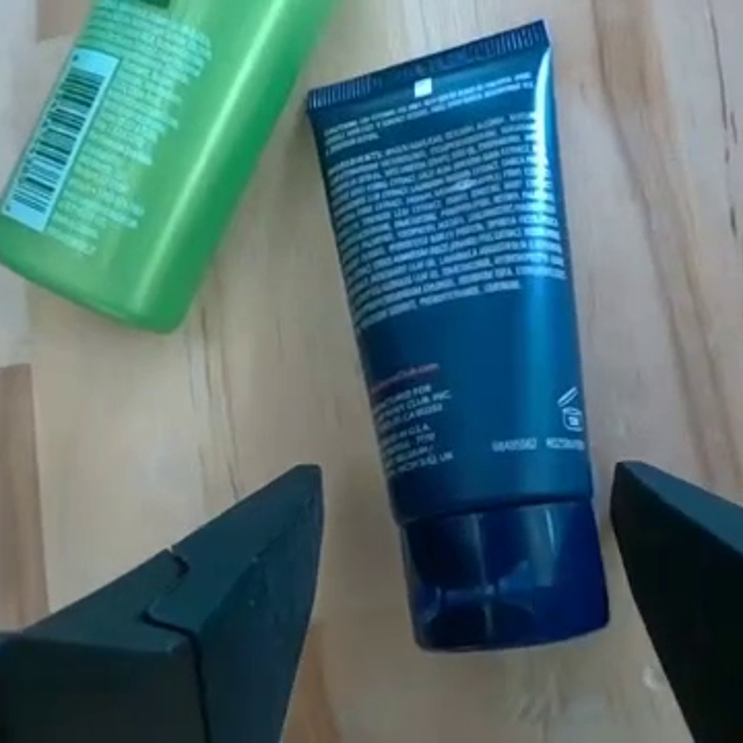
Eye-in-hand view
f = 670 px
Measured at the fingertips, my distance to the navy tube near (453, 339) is 0.026 metres.
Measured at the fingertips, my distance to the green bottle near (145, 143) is 0.079 metres.
